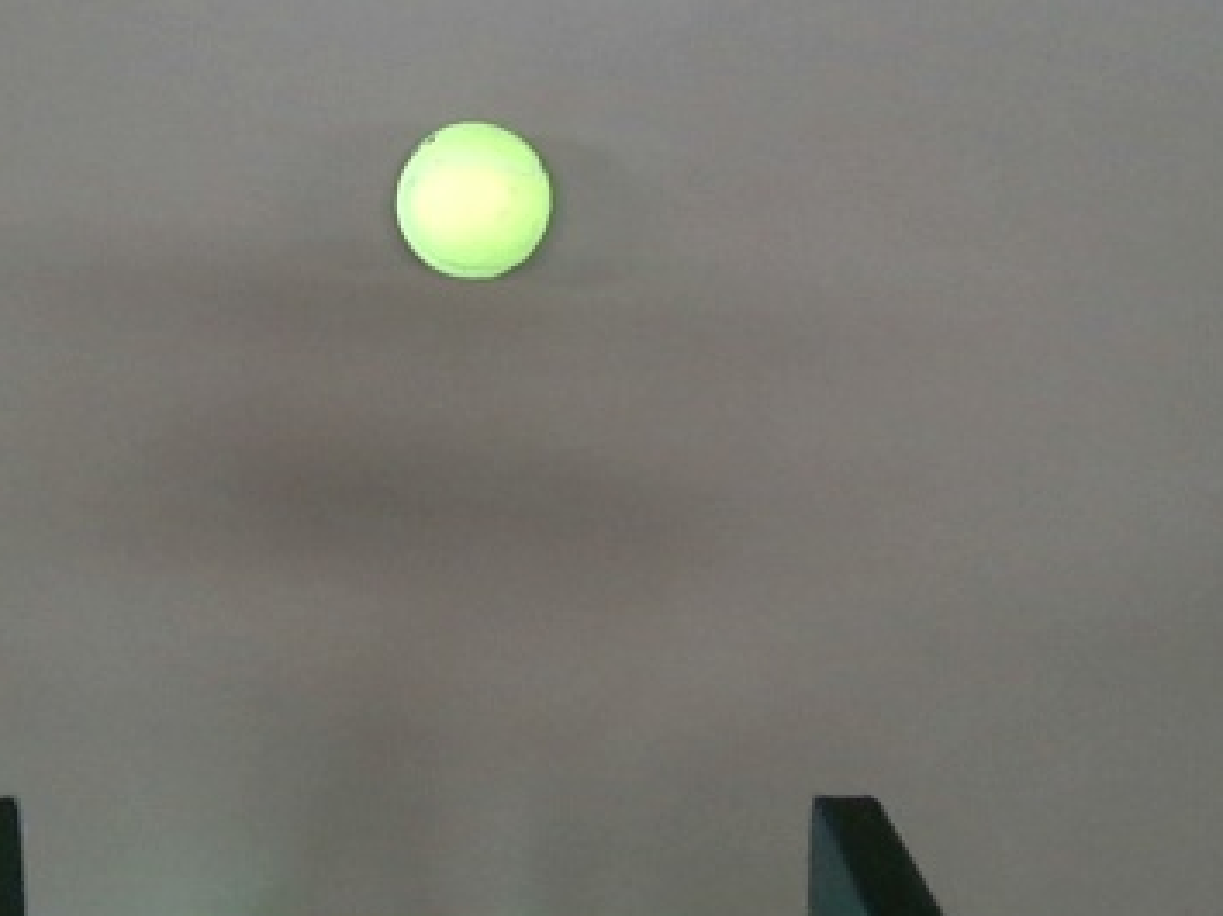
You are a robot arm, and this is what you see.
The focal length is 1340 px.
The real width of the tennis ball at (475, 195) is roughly 6cm.
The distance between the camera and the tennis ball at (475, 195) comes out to 55cm.
